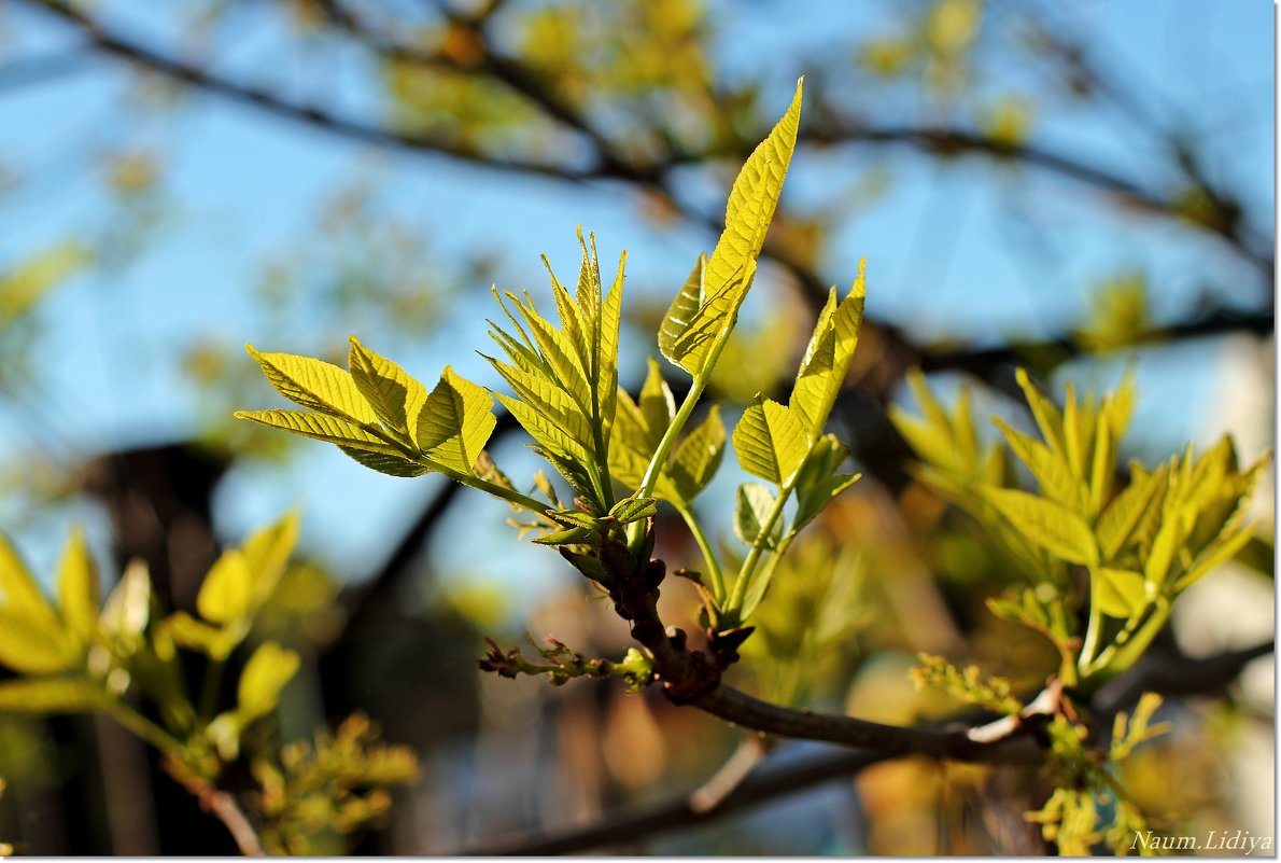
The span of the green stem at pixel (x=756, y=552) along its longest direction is 0.027 metres.
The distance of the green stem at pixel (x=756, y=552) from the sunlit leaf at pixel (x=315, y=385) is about 0.079 metres.
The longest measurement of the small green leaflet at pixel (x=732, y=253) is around 0.045 metres.
